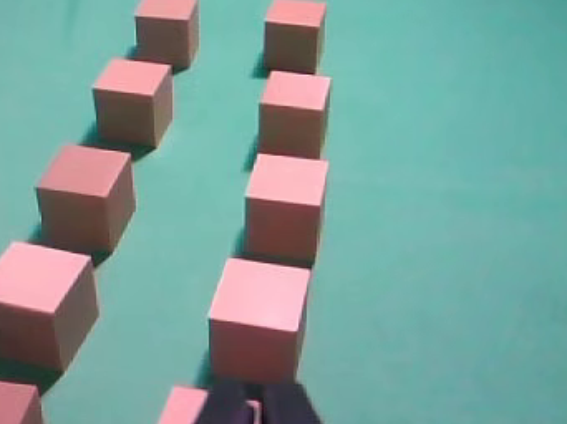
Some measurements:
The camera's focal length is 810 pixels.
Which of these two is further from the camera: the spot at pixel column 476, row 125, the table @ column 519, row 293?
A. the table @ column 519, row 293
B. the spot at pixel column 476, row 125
B. the spot at pixel column 476, row 125
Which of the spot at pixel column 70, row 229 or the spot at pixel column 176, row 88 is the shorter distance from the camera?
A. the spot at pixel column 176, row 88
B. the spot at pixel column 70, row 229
B. the spot at pixel column 70, row 229
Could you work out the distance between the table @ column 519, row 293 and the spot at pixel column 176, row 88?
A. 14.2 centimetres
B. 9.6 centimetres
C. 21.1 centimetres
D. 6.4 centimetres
C. 21.1 centimetres
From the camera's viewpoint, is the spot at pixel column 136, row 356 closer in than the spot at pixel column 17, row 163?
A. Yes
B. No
A. Yes
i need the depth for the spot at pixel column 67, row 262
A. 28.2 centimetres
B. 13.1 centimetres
A. 28.2 centimetres
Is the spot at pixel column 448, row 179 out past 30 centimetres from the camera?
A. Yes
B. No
A. Yes
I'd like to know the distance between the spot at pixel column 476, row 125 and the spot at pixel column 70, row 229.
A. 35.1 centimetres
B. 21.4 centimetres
B. 21.4 centimetres
